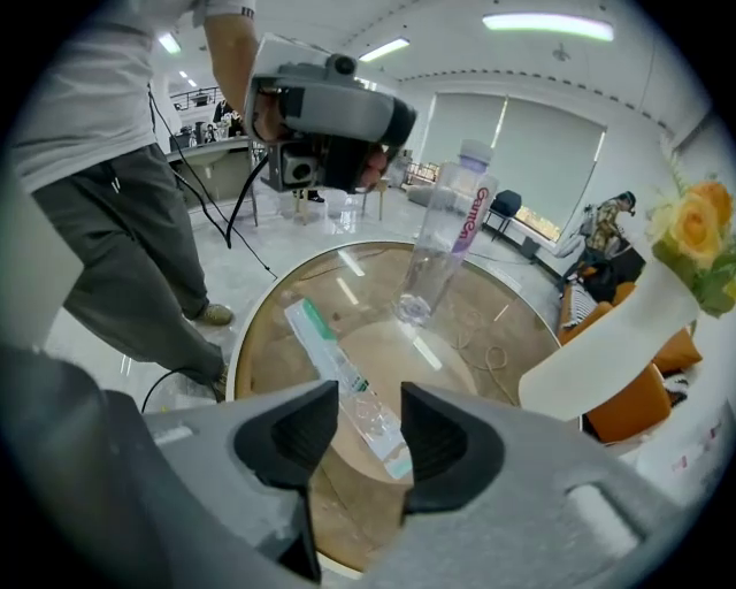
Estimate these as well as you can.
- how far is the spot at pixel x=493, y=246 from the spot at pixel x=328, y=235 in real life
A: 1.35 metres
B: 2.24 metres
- B
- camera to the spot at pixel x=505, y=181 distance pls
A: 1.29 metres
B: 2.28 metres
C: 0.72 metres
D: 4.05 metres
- B
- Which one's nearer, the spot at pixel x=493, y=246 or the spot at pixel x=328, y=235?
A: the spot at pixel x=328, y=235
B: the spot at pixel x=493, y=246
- A
